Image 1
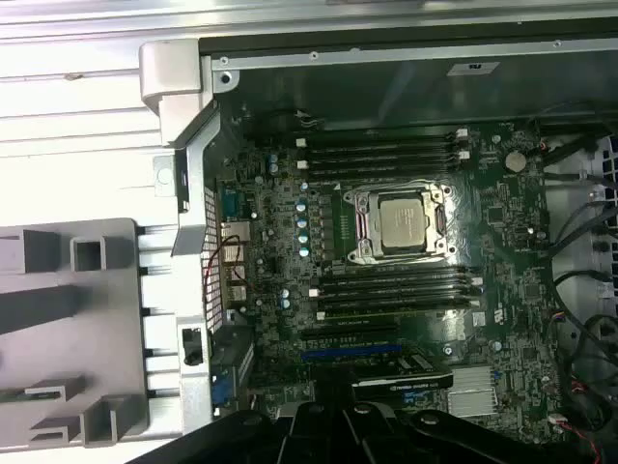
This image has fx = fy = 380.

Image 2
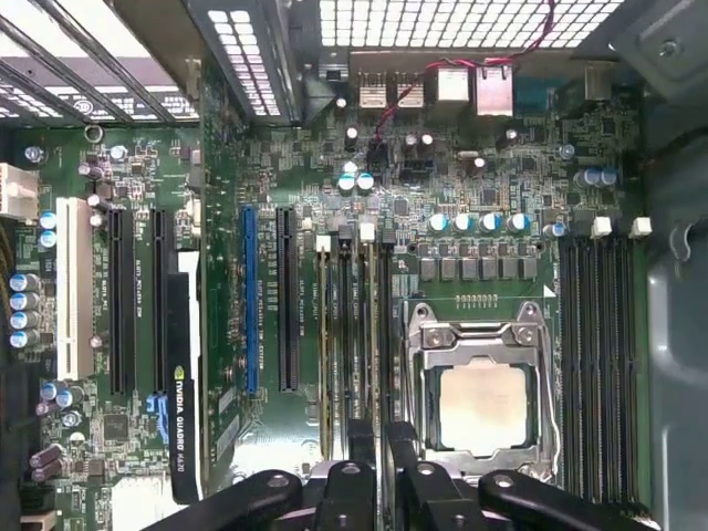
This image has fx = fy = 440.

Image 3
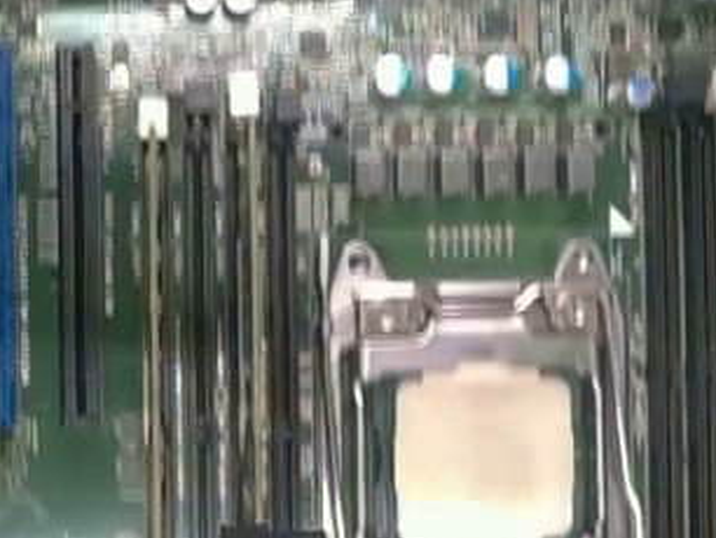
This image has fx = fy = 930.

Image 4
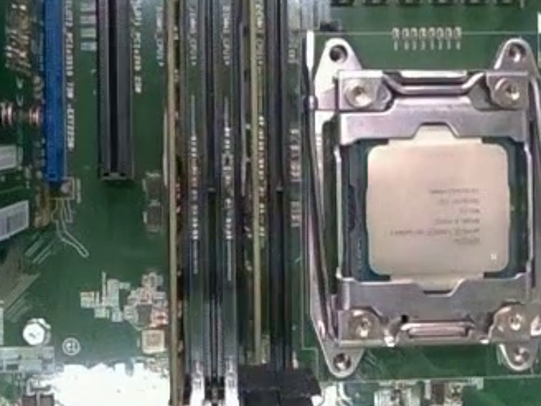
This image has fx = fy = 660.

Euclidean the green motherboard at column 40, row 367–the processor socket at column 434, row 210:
0.13 m
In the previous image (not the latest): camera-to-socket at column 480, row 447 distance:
0.23 m
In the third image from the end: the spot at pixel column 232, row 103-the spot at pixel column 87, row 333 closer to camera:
the spot at pixel column 232, row 103
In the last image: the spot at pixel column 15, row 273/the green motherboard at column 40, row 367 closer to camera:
the spot at pixel column 15, row 273
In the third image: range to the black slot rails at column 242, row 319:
0.22 m
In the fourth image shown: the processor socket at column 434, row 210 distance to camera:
0.20 m
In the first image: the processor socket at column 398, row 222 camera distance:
0.35 m
